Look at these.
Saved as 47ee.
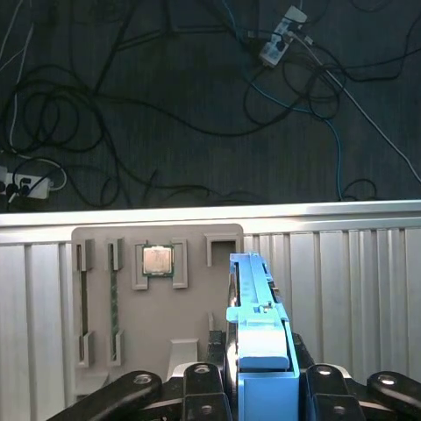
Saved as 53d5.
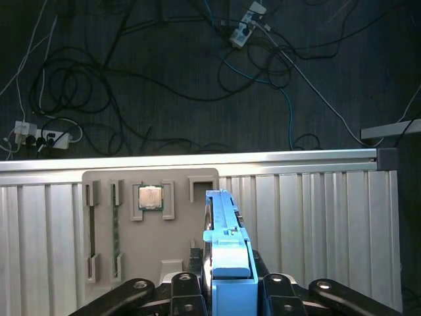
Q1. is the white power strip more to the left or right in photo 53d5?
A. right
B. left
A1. B. left

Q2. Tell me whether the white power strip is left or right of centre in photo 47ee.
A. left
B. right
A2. B. right

